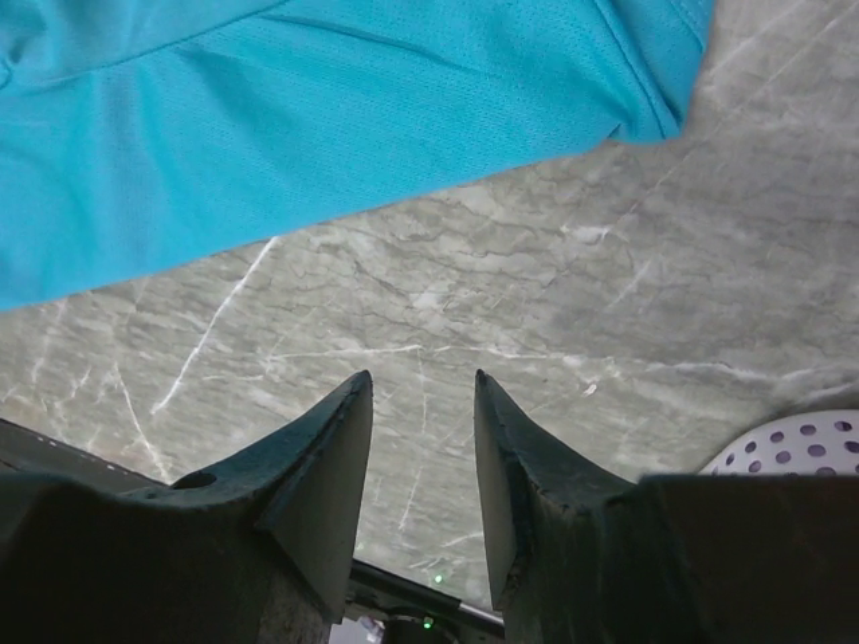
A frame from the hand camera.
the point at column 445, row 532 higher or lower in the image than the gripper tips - lower
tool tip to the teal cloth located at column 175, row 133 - 5.8 inches
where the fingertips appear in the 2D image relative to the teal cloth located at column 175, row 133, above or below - below
